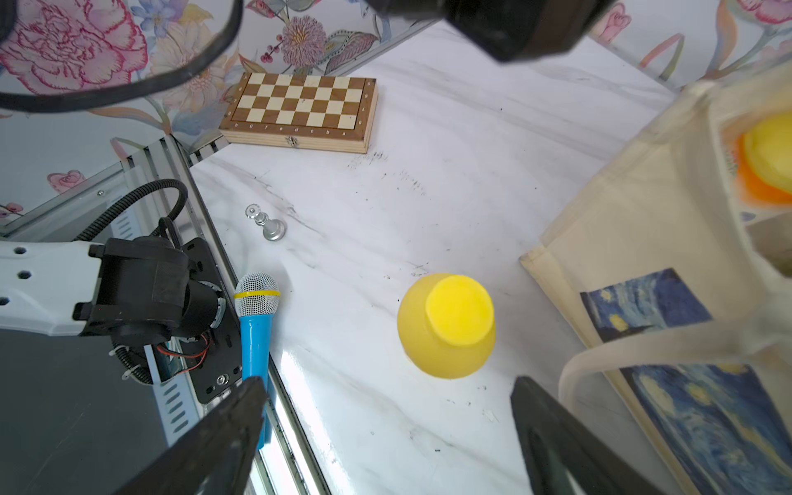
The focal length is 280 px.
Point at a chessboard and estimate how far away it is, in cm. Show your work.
Location: (314, 112)
Endpoints: (229, 105), (373, 116)
Span in the image = sqrt((373 - 229)^2 + (116 - 105)^2) = 144 px
True span: about 24.3 cm
Depth = focal length * true span / span in the image = 280 * 24.3 / 144 = 47.2 cm
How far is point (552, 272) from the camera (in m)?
0.327
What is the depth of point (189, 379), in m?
0.337
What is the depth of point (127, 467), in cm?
30.8
